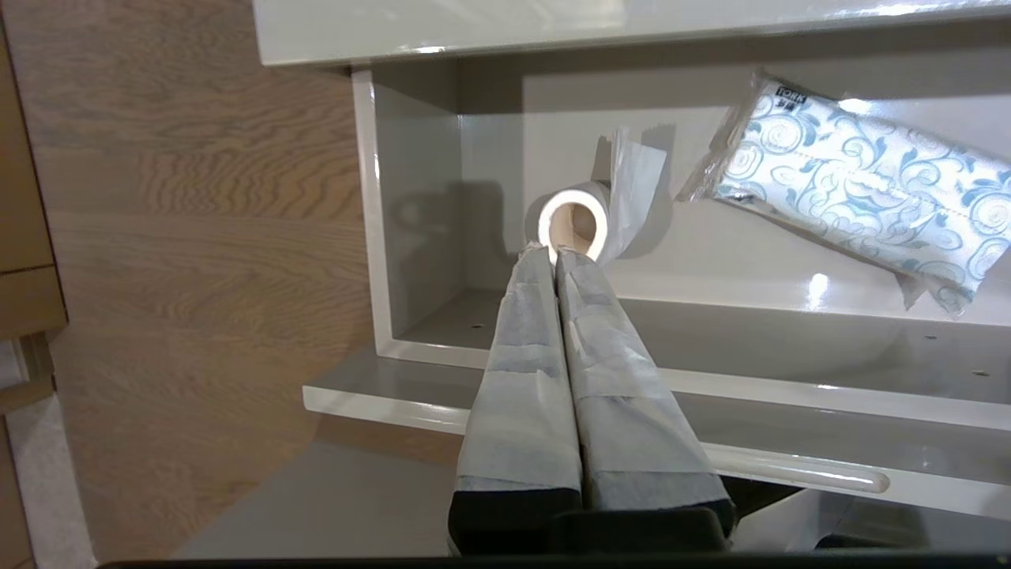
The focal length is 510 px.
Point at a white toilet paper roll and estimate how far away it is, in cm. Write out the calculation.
Location: (573, 212)
Edges: (538, 222), (607, 222)
Size in pixels = 607 - 538 = 69 px
Physical size ≈ 5.2 cm
Depth = focal length * physical size / size in pixels = 510 * 5.2 / 69 = 38.4 cm
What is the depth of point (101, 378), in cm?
135.5
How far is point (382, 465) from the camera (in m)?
1.088
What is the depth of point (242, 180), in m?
1.063
